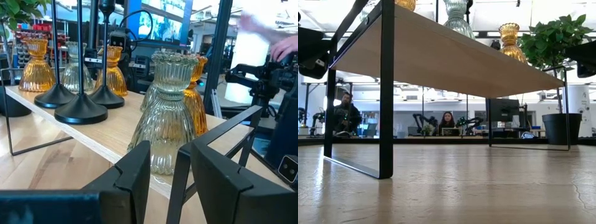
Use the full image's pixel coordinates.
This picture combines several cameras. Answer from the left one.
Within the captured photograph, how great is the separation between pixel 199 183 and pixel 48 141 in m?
0.584

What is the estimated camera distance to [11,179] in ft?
1.414

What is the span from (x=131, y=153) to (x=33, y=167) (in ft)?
1.575

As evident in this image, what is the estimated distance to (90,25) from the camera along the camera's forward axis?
1.679 feet

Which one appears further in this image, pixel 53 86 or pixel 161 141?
pixel 53 86

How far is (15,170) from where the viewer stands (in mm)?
461

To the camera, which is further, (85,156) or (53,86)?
(85,156)

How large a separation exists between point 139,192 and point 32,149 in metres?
0.569

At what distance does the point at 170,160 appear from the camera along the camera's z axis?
152mm

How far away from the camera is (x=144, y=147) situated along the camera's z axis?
9.6 cm

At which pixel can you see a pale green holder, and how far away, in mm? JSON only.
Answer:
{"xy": [166, 124], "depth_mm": 157}

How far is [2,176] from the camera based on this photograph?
438 millimetres

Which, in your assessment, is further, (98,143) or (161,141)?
(98,143)

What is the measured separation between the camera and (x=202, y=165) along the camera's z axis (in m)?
0.087

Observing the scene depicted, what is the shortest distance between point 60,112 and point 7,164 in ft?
1.119

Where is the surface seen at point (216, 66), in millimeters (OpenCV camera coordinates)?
(283, -189, 840)

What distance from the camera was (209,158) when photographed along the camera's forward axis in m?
0.082

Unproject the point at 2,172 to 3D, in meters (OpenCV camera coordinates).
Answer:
(-0.327, 0.135, 0.449)
